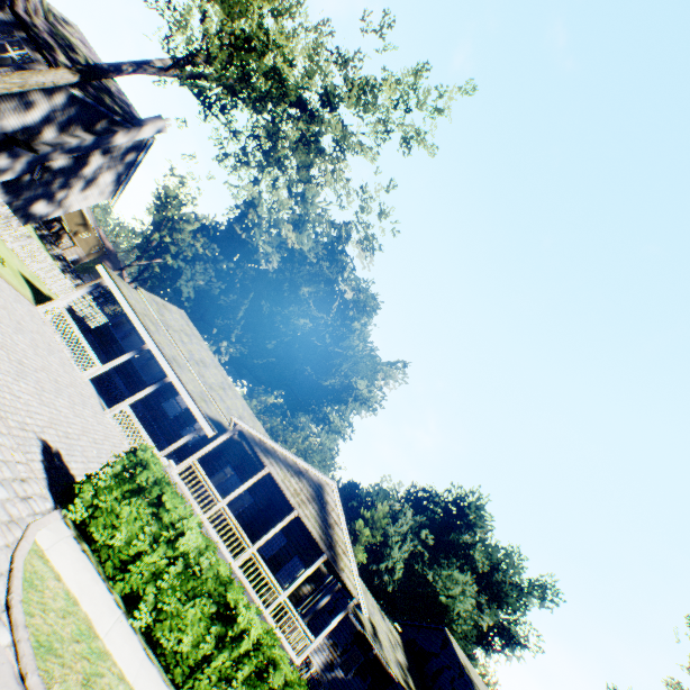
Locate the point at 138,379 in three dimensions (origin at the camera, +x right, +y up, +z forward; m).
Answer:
(-11.80, -1.96, 20.59)

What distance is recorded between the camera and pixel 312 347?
57.1 m

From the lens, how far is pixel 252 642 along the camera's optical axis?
7.35 metres

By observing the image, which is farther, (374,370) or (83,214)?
(83,214)

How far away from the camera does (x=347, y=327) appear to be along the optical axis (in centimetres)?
5229

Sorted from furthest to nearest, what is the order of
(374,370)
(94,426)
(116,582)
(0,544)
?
(374,370)
(94,426)
(116,582)
(0,544)

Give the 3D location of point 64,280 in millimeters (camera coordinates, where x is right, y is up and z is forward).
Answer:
(-19239, 4422, 24823)

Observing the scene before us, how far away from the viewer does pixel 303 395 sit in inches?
2404

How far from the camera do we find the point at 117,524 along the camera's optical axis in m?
7.01

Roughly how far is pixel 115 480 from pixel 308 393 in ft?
158

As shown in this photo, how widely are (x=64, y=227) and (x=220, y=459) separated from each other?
191ft

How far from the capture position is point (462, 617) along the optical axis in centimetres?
3828

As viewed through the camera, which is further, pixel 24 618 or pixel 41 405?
pixel 41 405

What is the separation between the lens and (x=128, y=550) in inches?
274

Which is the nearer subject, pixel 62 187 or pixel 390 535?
pixel 62 187

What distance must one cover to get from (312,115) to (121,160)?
1804cm

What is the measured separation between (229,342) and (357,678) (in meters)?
39.1

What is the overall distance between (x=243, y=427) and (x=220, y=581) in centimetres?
1080

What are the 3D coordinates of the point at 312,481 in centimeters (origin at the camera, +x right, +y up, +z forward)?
(-164, -693, 1816)

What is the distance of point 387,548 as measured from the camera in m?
43.6

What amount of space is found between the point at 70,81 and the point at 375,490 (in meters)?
47.8

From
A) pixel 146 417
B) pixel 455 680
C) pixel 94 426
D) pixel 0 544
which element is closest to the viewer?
pixel 0 544

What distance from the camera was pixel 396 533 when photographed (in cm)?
4482
